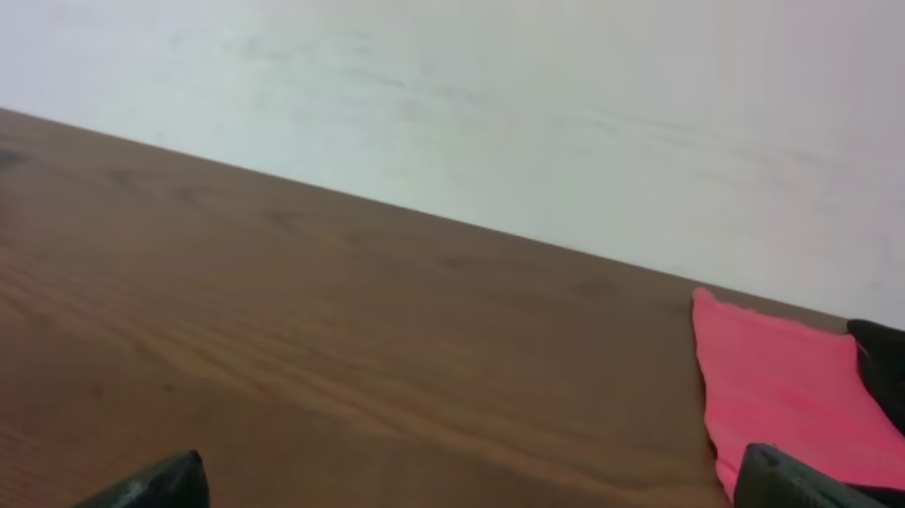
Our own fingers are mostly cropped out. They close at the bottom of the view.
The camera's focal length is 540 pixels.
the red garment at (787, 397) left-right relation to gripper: right
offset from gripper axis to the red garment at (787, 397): 25 cm to the right and 17 cm down
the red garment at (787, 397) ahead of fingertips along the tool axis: 27 cm
